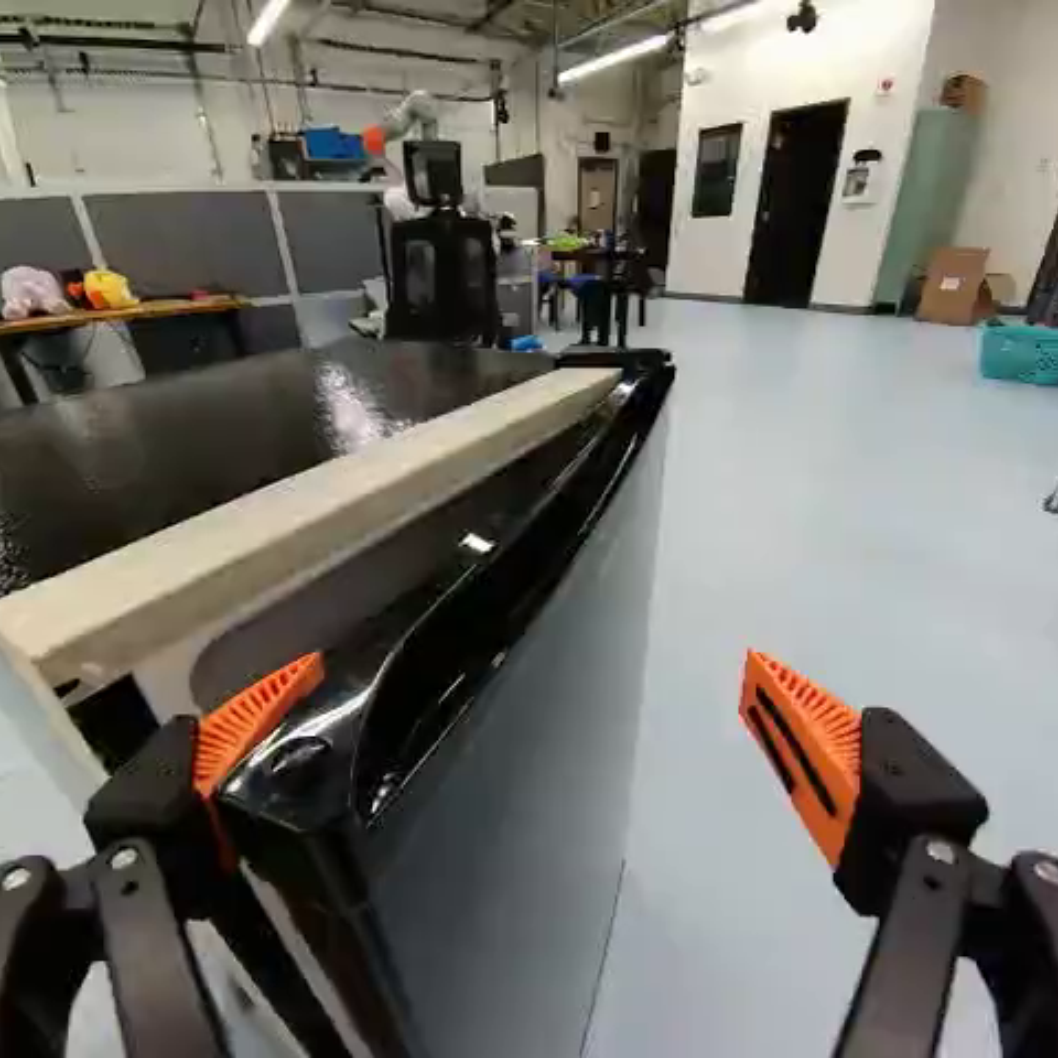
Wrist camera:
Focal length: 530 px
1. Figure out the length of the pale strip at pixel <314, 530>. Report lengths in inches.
My estimate is 13.7 inches.
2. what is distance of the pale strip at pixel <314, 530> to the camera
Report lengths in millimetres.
The depth is 225 millimetres.
